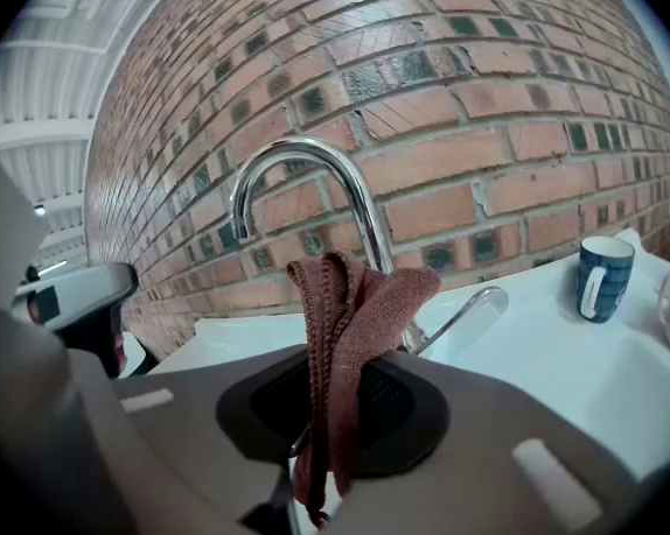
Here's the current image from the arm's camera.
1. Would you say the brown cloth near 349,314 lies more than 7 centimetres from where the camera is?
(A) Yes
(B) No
A
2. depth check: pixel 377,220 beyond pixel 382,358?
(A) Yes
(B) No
A
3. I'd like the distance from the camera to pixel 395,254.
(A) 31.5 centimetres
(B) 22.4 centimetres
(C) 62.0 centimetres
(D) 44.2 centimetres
B
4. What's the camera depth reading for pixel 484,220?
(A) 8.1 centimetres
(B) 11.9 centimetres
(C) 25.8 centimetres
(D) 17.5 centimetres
D
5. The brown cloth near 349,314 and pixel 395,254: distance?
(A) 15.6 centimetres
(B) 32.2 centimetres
A
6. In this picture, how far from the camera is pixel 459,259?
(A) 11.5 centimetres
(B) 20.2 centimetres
B
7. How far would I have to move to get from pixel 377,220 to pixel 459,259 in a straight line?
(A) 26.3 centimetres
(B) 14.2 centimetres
B
